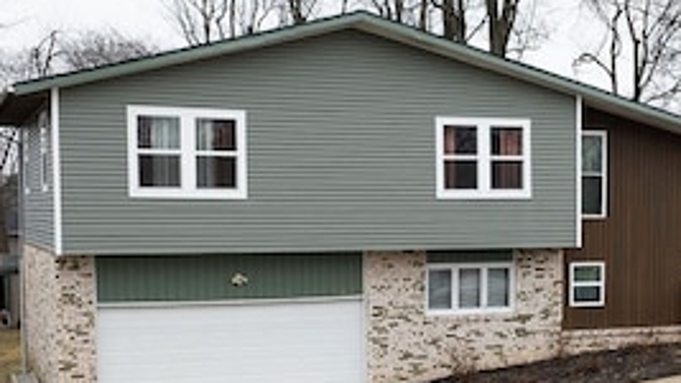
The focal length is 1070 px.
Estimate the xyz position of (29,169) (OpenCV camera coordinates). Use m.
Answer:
(-5.30, -0.32, 19.81)

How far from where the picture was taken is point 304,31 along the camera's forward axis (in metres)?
16.6

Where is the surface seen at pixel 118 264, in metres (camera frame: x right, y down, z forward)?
(-3.23, 1.10, 16.57)

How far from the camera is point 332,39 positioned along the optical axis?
55.6 feet

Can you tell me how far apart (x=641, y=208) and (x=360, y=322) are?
5497 mm

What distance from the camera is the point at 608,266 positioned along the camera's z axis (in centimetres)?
1861

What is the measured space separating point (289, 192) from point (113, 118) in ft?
8.75

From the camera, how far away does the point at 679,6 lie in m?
32.4

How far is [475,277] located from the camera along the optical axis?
713 inches

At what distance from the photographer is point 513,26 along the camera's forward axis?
30787mm

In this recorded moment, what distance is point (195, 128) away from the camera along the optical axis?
16.3m

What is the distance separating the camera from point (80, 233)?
51.8 feet

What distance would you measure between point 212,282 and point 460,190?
163 inches

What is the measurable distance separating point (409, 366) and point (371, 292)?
1403 mm

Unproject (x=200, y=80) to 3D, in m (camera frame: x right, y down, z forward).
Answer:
(-1.99, -1.59, 16.41)

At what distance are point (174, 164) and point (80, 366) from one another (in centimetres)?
328

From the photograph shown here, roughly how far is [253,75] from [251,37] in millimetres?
587

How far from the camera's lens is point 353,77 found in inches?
667
